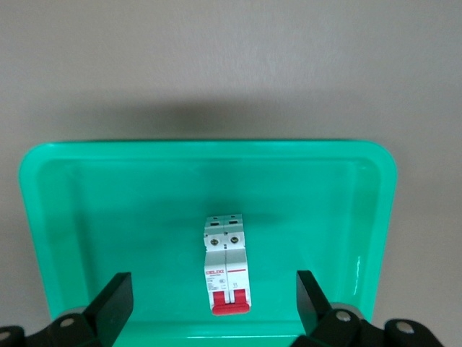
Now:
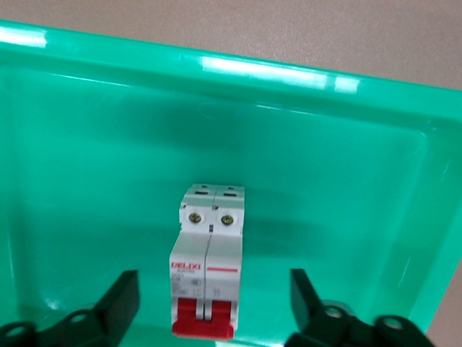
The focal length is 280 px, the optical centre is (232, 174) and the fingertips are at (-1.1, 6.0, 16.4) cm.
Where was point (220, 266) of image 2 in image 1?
[235, 269]
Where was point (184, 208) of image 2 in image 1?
[206, 237]
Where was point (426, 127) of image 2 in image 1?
[351, 159]
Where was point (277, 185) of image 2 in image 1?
[262, 209]
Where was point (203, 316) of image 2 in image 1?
[229, 301]
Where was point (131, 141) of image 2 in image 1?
[162, 197]
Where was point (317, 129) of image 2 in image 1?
[283, 170]
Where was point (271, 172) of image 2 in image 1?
[257, 201]
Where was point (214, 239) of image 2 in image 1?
[228, 253]
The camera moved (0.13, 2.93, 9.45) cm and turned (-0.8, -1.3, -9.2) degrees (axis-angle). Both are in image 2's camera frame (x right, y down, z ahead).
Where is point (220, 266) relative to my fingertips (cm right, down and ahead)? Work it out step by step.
In image 1: (235, 269)
Lens distortion: small
Corrected for the turn = (235, 269) rotated by (0.8, 1.3, 9.2) degrees = (226, 264)
Shift in x = 226 - 220 = 6 px, too small to triangulate
Depth by eye: about 13.8 cm
Right of the camera = (x - centre x) * depth / focal length = (220 - 232) * 13.8 / 280 = -0.6 cm
Down from the camera = (y - centre y) * depth / focal length = (266 - 174) * 13.8 / 280 = 4.5 cm
Offset = (right, down, depth) - fingertips = (-0.6, 4.5, 13.8) - (-1.1, 6.0, 16.4) = (0.5, -1.5, -2.6) cm
Is that point where the fingertips would close? maybe
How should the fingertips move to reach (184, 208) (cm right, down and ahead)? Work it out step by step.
In image 1: (206, 237)
Lens distortion: small
Corrected for the turn = (206, 237) rotated by (0.8, 1.3, 9.2) degrees = (203, 228)
Shift in y = 228 - 208 = 20 px
Pixels from centre = 228 - 174 = 54 px
Depth = (focal length * move down - pixels from centre * move ahead) / shift = (280 * 2.93 - 54 * 9.45) / 20 = (820.4 - 510.3) / 20 = 310.1 / 20 = 15.5 cm
Right of the camera = (x - centre x) * depth / focal length = (184 - 232) * 15.5 / 280 = -2.7 cm
Down from the camera = (y - centre y) * depth / focal length = (208 - 174) * 15.5 / 280 = 1.9 cm
Offset = (right, down, depth) - fingertips = (-2.7, 1.9, 15.5) - (-1.1, 6.0, 16.4) = (-1.6, -4.1, -0.9) cm
Is that point where the fingertips would close? no
